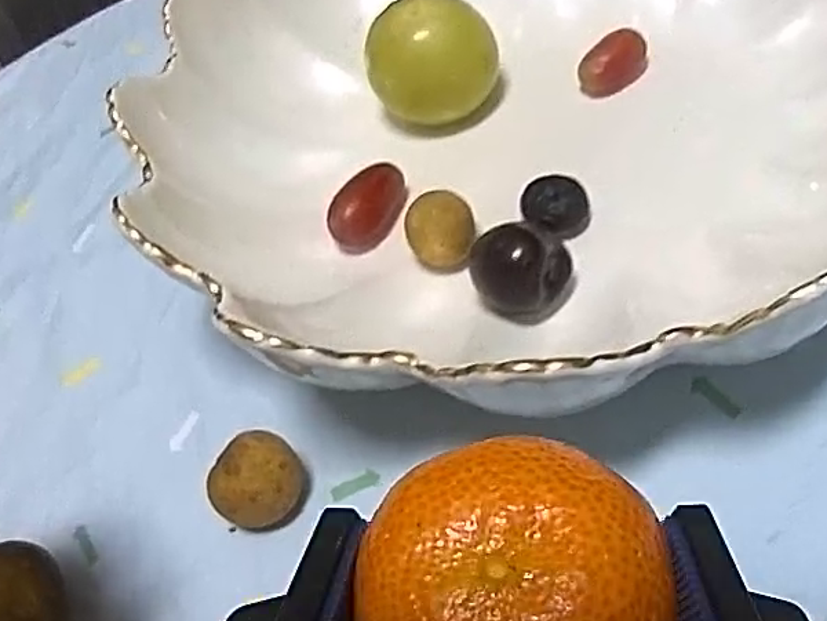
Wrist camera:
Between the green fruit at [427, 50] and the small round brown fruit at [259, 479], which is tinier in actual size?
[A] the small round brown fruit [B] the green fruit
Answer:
A
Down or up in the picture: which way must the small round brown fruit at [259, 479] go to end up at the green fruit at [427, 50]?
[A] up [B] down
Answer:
A
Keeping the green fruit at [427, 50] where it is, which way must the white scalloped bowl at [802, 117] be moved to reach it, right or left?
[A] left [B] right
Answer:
A
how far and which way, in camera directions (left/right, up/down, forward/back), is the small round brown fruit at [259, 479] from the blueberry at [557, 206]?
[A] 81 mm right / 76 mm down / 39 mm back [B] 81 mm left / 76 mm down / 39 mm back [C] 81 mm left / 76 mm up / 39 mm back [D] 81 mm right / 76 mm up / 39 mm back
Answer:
B
